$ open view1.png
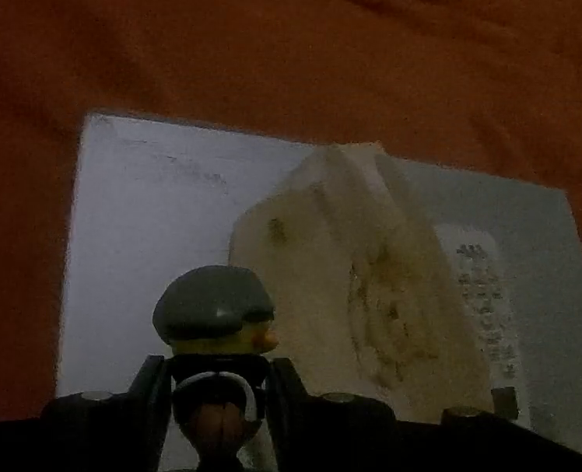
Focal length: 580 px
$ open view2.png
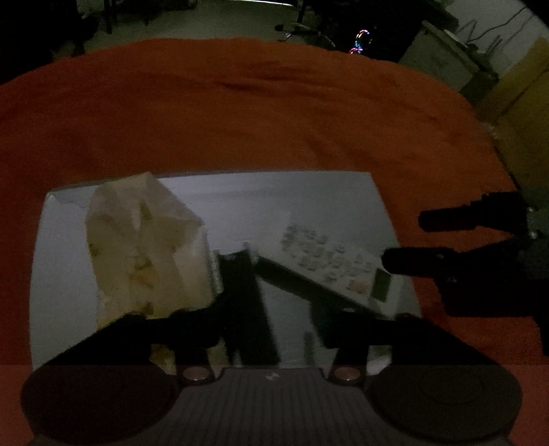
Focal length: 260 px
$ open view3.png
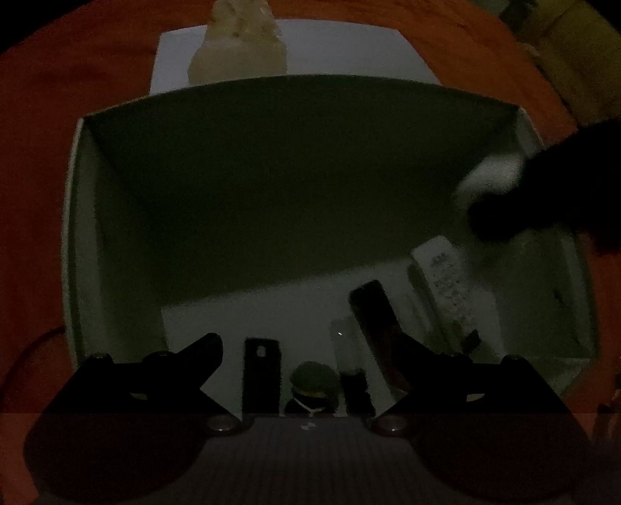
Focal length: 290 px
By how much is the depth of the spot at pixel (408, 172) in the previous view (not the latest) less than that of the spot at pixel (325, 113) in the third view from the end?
7.6 centimetres
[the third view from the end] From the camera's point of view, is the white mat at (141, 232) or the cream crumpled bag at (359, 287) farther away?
The white mat
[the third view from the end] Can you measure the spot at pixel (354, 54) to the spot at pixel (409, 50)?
6.1 centimetres
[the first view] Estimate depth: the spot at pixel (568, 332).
35.4 centimetres
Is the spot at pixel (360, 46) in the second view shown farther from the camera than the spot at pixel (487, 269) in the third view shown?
Yes
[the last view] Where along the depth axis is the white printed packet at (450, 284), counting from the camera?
26.1 centimetres
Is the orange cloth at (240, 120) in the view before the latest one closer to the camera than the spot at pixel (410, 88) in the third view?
No
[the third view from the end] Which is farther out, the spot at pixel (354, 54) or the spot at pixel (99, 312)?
The spot at pixel (354, 54)
